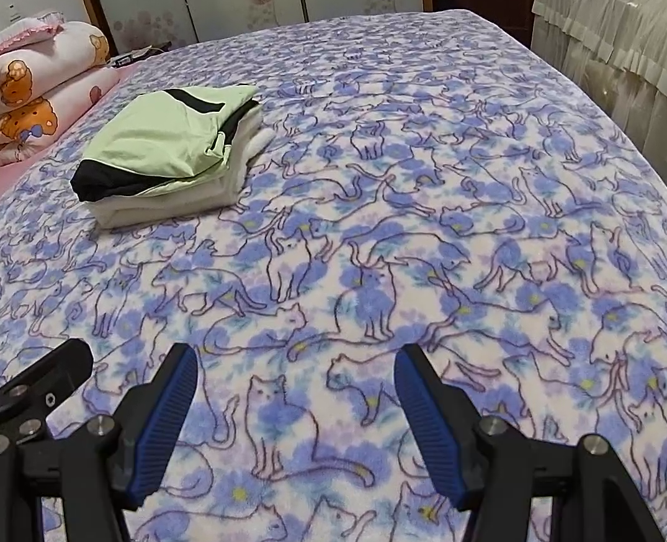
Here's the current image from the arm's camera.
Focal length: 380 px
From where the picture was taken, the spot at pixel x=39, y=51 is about 820 millimetres away.
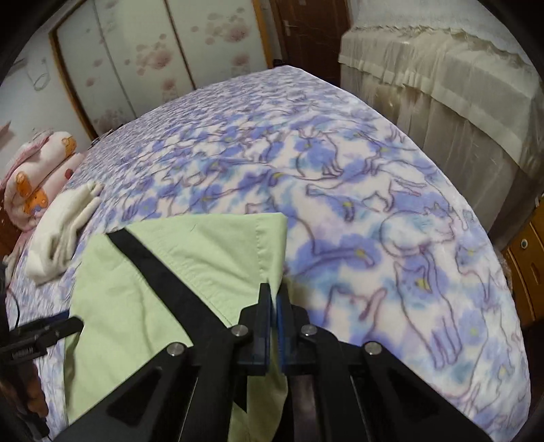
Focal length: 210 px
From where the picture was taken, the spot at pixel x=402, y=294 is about 153 millimetres away.
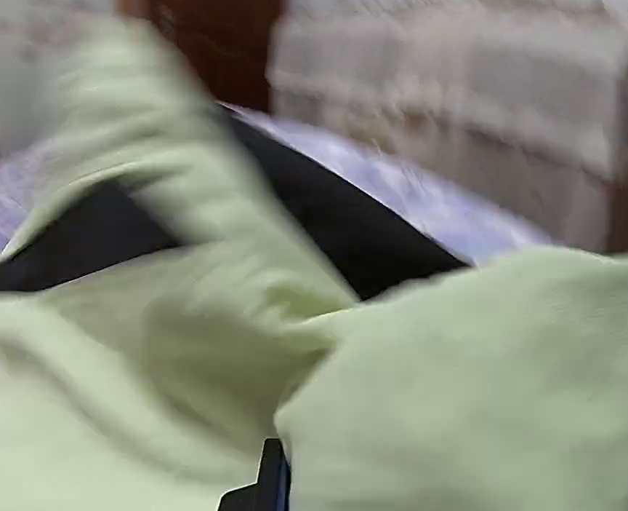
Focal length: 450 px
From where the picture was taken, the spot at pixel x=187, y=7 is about 2369 millimetres away.
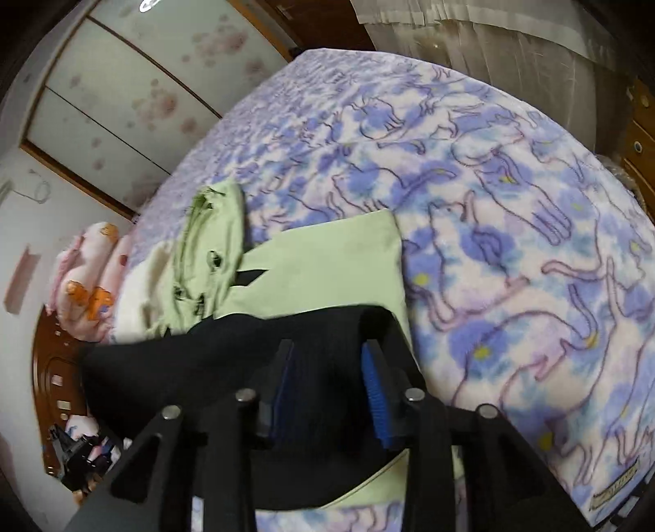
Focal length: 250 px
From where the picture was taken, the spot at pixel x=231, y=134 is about 792 millimetres away.
